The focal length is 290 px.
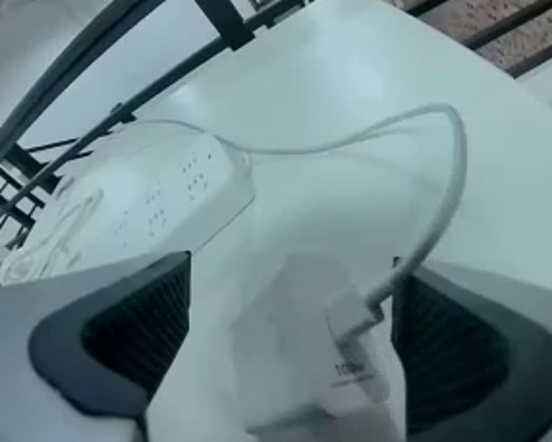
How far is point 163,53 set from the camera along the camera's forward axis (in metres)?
4.289

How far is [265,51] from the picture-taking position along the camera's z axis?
1.163ft

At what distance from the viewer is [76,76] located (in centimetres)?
64.6

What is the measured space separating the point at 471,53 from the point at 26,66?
5.343 metres

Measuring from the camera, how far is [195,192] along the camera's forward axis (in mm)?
218

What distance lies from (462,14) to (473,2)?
313mm

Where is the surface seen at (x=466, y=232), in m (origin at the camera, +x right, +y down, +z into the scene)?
(0.076, 0.009, 0.109)

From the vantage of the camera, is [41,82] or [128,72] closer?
[41,82]

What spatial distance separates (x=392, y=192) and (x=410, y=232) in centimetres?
2.4

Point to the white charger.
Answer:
(307, 375)

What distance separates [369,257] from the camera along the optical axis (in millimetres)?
132

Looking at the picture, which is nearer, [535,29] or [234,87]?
[234,87]

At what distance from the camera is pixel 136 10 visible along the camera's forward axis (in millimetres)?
506

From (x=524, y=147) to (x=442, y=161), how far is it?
0.039 meters

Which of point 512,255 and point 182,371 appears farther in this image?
point 182,371

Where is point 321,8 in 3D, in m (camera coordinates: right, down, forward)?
(0.065, -0.299, 0.336)

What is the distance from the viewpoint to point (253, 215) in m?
0.191

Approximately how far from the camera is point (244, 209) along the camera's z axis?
7.86 inches
